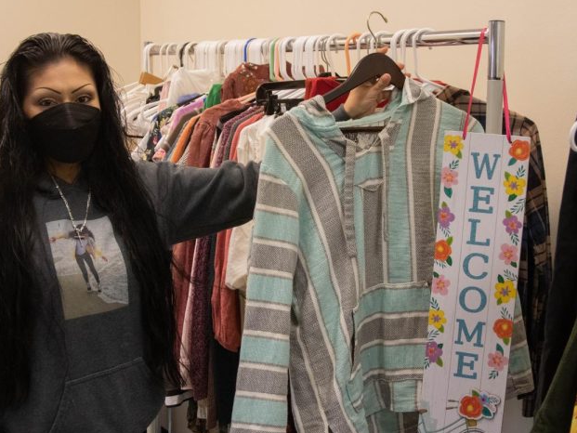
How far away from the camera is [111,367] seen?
162 centimetres

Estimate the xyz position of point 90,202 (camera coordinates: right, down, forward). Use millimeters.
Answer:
(-392, -29, 1666)

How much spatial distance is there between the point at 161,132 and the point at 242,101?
412mm

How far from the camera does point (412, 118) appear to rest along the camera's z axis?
5.35ft

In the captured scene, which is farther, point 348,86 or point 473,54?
point 473,54

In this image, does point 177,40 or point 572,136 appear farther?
point 177,40

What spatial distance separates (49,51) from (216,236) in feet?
2.14

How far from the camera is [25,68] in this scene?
1634 millimetres

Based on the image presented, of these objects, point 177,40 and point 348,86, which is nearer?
point 348,86

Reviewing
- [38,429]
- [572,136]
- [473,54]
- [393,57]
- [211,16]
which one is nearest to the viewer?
[572,136]

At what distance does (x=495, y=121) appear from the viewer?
1.59 m

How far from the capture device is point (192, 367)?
215 centimetres

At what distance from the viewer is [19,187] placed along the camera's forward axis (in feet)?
5.23

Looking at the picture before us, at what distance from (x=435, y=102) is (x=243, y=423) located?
2.32 feet

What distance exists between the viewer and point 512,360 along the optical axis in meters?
1.67

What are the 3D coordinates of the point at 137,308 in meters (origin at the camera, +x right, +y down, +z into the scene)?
(-0.30, 0.18, 1.66)

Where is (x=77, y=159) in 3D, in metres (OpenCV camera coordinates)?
(-0.41, -0.11, 1.65)

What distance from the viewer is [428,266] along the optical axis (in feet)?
5.48

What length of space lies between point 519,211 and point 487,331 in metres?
0.22

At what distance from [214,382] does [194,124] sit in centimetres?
67

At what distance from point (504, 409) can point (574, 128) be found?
0.98 m

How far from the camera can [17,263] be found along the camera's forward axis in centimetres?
155

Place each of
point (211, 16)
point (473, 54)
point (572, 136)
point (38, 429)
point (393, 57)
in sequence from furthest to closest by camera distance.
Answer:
point (211, 16) → point (473, 54) → point (393, 57) → point (38, 429) → point (572, 136)
